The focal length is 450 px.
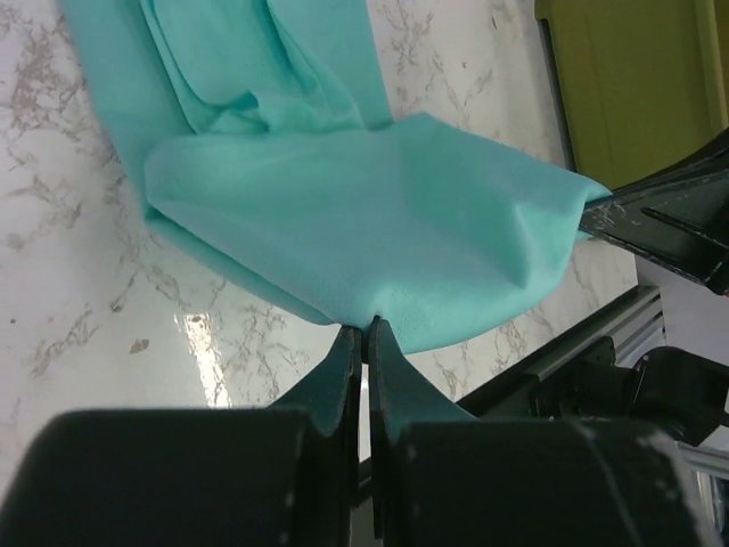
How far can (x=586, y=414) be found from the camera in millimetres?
512

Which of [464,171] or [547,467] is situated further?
[464,171]

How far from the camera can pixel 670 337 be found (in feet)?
2.445

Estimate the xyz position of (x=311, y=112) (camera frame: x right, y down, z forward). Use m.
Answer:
(-0.039, -0.109, 0.297)

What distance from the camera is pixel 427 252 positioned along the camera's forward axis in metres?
0.203

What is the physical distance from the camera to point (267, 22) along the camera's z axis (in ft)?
0.969

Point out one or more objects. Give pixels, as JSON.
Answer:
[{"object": "cloth", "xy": [365, 217]}]

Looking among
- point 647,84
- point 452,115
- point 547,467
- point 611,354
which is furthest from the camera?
point 611,354

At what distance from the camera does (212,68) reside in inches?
10.67

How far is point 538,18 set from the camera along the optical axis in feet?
1.700

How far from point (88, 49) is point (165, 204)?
0.099 m

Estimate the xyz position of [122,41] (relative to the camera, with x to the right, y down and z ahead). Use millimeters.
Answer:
(-137, -129, 244)

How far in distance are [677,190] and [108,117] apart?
313mm

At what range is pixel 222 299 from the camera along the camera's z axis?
28.1 centimetres

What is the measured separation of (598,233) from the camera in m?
0.257

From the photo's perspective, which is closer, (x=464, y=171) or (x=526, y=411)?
(x=464, y=171)

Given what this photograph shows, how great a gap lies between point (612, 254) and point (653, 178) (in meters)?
0.430

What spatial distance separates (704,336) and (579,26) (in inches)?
20.91
